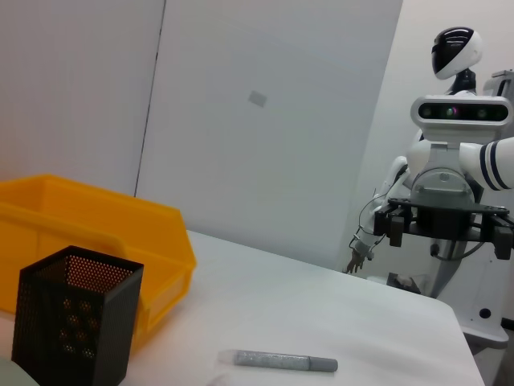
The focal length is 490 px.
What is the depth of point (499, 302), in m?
2.051
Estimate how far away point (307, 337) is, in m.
0.601
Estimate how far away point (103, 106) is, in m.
0.756
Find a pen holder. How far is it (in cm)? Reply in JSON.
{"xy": [79, 293], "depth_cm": 36.4}
